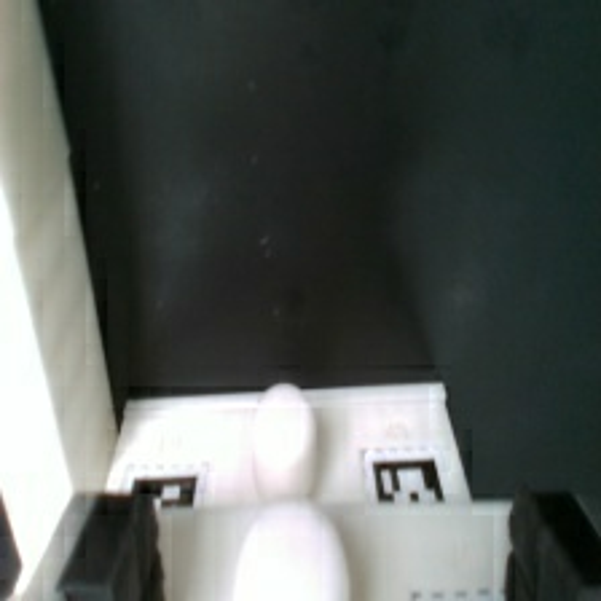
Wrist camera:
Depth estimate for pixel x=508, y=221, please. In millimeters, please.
136
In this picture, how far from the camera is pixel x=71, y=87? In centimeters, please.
11.9
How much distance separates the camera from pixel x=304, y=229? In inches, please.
5.3
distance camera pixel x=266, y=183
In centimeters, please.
12.9
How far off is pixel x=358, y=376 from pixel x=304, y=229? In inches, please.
1.5
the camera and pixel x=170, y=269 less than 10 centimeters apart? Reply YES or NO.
NO
